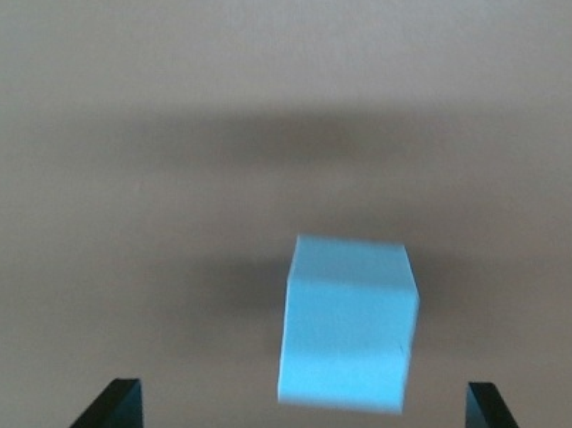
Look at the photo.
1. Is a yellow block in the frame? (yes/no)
no
